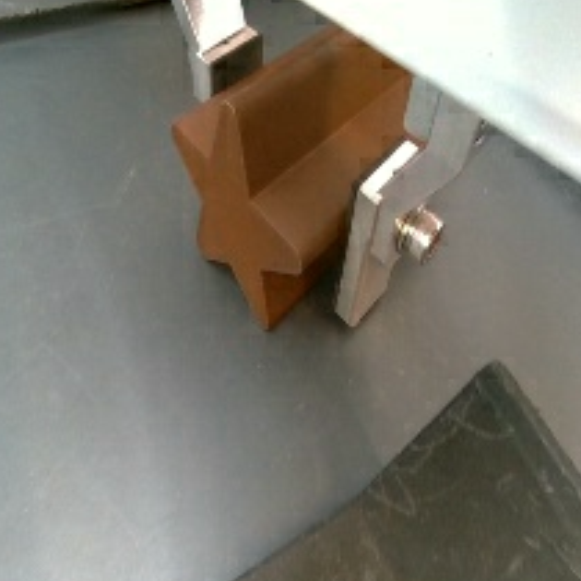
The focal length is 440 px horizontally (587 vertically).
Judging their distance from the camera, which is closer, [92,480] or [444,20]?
[444,20]

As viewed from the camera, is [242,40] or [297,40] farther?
[297,40]

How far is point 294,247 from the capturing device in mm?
113

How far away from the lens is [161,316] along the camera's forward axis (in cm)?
13.4

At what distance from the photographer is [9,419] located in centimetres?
11.2

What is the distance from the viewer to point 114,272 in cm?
14.0

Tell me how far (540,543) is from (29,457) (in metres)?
0.119

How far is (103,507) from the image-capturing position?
104 mm

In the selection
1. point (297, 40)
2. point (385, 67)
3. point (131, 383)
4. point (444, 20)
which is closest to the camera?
point (444, 20)

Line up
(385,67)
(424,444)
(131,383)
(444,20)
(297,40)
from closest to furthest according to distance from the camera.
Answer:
(444,20), (424,444), (131,383), (385,67), (297,40)

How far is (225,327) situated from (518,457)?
8.2 cm

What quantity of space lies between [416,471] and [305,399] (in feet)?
0.121

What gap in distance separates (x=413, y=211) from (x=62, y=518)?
10.6cm

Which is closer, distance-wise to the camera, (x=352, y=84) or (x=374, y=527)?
(x=374, y=527)

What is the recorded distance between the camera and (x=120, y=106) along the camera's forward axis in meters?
0.182

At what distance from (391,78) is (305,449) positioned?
0.094 meters

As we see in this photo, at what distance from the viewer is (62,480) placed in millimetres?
106

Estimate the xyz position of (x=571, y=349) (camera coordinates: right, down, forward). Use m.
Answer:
(0.091, 0.015, 0.145)

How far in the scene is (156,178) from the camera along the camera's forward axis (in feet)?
0.536

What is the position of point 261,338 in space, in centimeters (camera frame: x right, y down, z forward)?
(-0.9, 1.1, 13.4)

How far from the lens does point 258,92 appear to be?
111mm

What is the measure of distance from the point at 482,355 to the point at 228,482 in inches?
3.35

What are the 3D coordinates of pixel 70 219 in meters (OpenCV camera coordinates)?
(-0.078, -0.019, 0.149)
